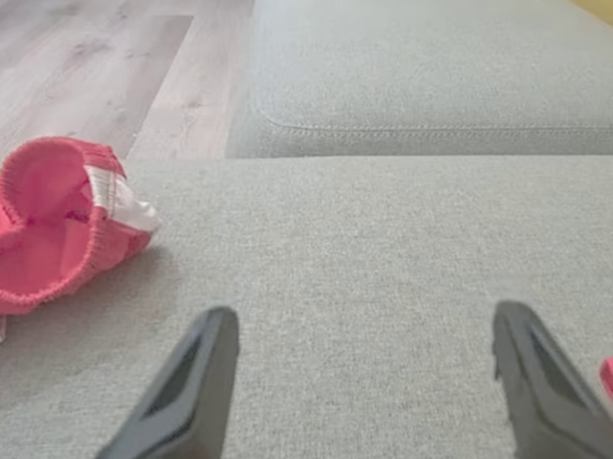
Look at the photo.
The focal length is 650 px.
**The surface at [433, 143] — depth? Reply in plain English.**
Roughly 64.5 centimeters from the viewpoint.

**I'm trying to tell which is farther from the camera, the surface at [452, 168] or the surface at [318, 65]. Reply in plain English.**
The surface at [318, 65] is the more distant one.

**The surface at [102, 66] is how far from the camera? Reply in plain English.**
Its depth is about 190.2 centimeters.

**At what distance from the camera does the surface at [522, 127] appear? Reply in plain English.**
Around 64.5 centimeters.

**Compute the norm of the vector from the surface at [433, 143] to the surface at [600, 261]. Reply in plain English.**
That's roughly 32.1 centimeters.

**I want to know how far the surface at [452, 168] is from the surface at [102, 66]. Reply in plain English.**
The distance is about 163.4 centimeters.

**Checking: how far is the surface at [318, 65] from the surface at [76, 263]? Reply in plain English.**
Around 47.7 centimeters.

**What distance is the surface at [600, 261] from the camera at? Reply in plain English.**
I'd say 34.3 centimeters.

